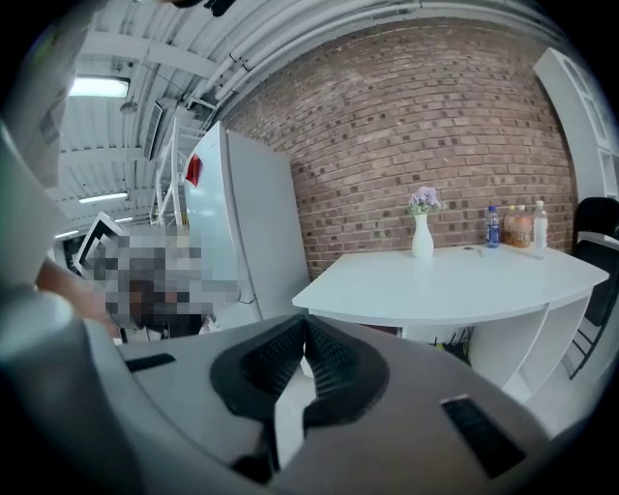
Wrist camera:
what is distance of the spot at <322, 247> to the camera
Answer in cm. Approx. 103.9 cm
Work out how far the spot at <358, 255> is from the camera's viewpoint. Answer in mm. Approx. 862 mm
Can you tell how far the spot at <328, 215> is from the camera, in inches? Approx. 38.1 in
